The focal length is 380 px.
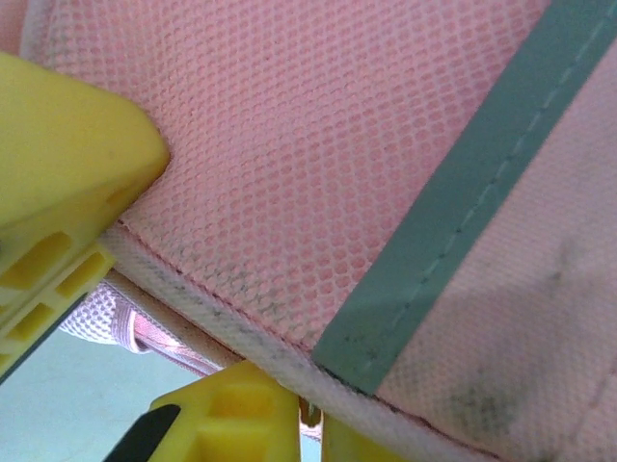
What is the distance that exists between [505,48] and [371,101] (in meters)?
0.024

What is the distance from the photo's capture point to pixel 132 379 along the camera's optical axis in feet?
0.674

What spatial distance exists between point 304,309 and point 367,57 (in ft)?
0.153

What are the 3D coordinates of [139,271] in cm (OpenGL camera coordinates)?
(-3.1, -0.8, -6.9)

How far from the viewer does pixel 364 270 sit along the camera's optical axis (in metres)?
0.063

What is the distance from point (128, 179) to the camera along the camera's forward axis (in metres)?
0.063

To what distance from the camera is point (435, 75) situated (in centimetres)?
6.6

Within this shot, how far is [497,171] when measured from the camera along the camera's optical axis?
2.37 inches

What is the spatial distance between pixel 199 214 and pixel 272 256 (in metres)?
0.016

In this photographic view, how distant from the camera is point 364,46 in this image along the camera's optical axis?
0.068 meters

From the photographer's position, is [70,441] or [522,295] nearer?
[522,295]

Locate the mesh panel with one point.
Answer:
[318,126]

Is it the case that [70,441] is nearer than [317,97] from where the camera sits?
No

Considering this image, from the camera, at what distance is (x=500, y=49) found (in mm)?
64

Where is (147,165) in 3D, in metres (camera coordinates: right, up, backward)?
(-0.028, 0.011, -0.067)

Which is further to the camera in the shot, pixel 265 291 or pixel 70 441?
pixel 70 441

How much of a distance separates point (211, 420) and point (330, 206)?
40 millimetres

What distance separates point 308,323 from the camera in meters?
0.063
